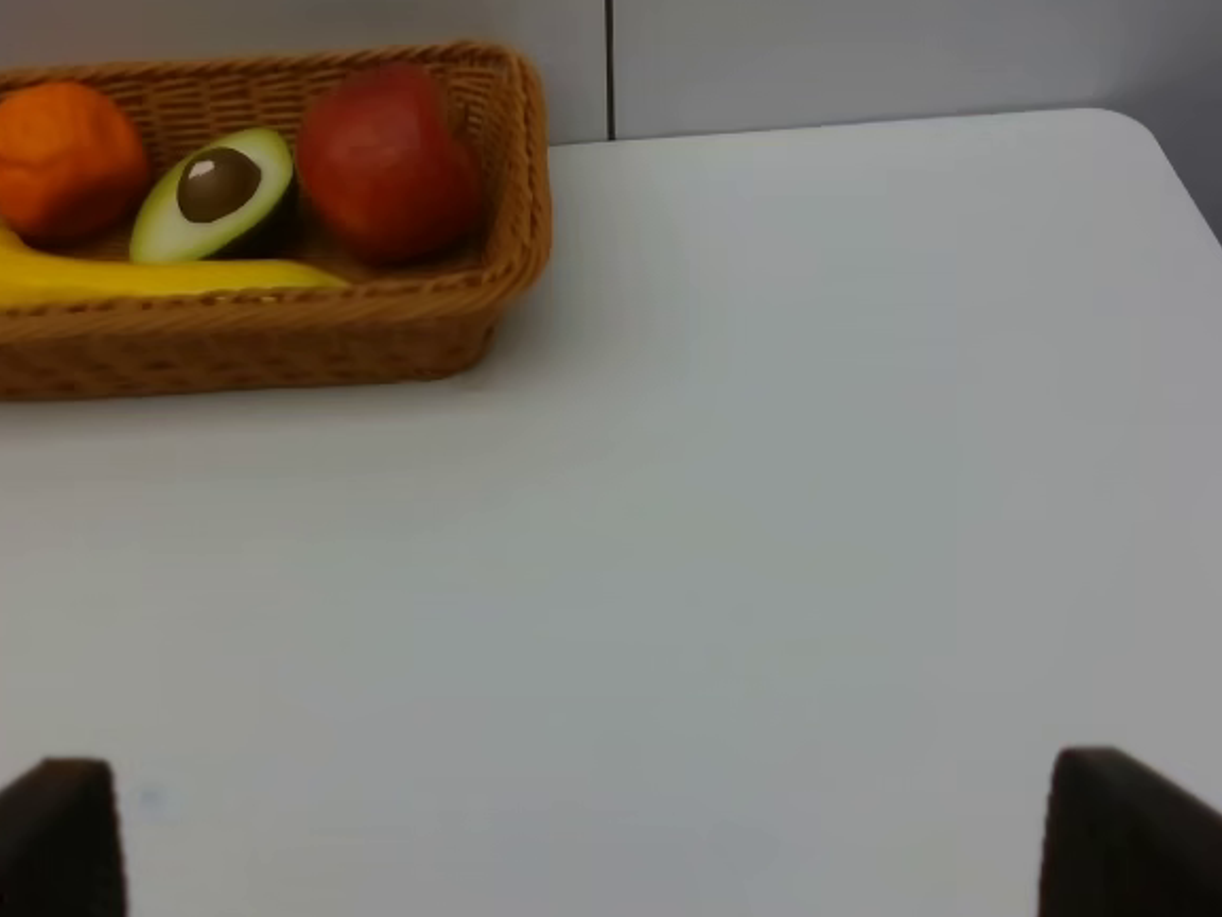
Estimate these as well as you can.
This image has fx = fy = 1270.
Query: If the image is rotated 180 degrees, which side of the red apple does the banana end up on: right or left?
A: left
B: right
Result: B
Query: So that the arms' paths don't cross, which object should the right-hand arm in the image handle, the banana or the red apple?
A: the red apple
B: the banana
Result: A
